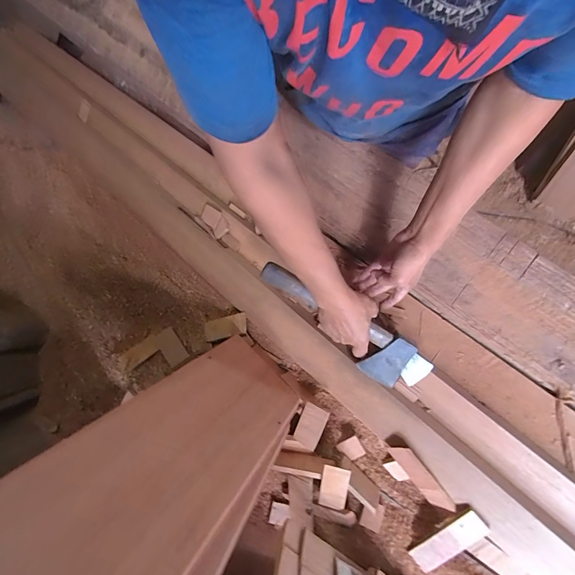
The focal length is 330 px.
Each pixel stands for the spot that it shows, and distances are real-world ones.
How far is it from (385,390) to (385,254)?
266 mm

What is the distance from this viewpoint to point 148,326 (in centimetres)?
81.3

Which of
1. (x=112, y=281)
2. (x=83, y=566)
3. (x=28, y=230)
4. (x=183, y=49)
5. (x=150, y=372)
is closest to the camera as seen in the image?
(x=183, y=49)

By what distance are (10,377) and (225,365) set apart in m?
0.57

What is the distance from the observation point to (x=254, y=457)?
0.50 m

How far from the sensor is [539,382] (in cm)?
62.0

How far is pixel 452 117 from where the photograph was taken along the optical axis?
59.9 cm

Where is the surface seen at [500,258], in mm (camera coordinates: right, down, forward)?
(416, -56, 647)

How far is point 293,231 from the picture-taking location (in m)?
0.43

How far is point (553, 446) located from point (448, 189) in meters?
0.50

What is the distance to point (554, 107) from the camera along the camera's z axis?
0.39m

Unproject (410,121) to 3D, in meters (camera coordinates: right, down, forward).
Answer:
(0.214, -0.290, 0.577)

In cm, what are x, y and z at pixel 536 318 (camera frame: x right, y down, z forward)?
(47.2, 6.0, 62.9)

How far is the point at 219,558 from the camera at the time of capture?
15.95 inches

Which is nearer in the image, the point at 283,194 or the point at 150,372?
the point at 283,194

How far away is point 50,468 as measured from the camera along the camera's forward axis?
13.10 inches

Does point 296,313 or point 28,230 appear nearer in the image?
point 296,313

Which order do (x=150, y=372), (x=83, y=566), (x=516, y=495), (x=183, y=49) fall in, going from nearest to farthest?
1. (x=183, y=49)
2. (x=83, y=566)
3. (x=516, y=495)
4. (x=150, y=372)

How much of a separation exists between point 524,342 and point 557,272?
0.15m

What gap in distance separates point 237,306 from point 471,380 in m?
0.50

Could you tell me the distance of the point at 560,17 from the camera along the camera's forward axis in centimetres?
24.6

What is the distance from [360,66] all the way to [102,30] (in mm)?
812

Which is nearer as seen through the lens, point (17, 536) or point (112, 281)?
point (17, 536)
